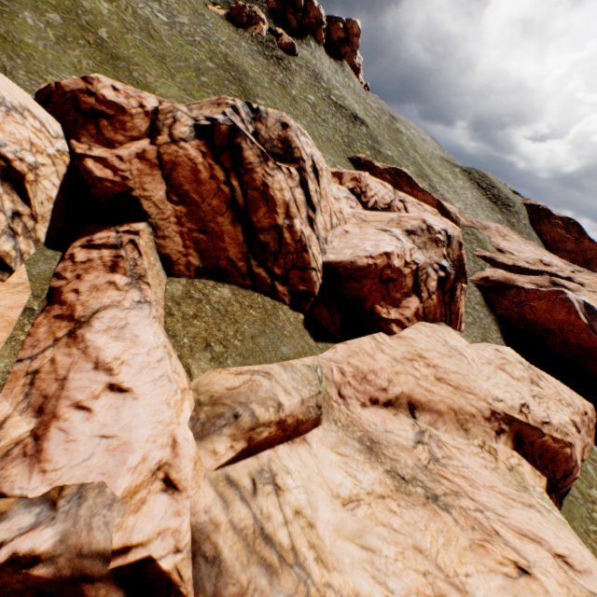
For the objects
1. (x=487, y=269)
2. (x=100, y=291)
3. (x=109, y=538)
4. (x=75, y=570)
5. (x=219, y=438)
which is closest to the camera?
(x=75, y=570)

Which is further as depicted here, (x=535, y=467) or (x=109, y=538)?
(x=535, y=467)

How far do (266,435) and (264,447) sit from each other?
2.33 ft

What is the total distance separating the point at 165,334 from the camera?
507 inches

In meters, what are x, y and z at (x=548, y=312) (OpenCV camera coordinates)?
(24.36, 1.32, 29.14)

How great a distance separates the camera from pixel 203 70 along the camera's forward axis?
3228 centimetres

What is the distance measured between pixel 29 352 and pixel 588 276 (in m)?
55.7

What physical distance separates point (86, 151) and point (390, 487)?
19.7m

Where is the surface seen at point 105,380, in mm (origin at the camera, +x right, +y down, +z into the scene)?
(-6277, 2660, 9727)

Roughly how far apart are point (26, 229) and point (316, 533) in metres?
15.6

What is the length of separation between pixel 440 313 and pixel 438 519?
1476 centimetres

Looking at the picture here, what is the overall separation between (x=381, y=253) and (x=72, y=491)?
56.8ft

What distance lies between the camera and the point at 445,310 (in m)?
22.9

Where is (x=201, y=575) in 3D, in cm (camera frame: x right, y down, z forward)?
(-238, 674, 728)

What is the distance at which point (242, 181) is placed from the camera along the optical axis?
16422 mm

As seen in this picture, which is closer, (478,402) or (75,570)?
(75,570)

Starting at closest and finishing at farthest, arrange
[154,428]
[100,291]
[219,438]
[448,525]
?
[154,428], [219,438], [448,525], [100,291]

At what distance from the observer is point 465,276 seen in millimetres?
25812

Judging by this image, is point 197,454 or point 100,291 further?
point 100,291

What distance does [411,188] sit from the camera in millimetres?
39625

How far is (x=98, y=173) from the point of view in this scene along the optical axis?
1361 cm

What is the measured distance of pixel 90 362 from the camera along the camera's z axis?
10.1m

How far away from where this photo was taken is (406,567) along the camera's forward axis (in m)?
9.08
